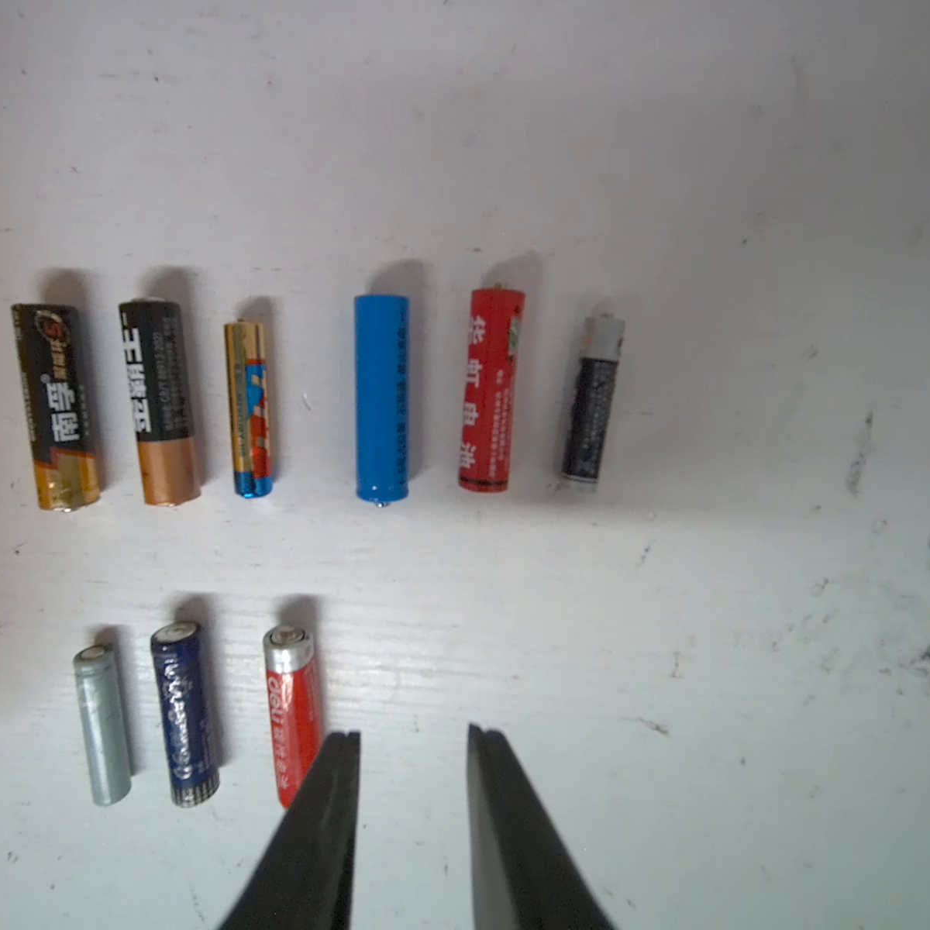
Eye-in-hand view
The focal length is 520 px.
1. After a 20 mm push forward along its pointing axis, is the end effector still shy of the red battery seen at <291, 718>?
[1] No
[2] Yes
2
2. Compute the lateral displacement of the red battery seen at <291, 718> from the center of the fingertips.
[1] left: 31 mm
[2] right: 31 mm
1
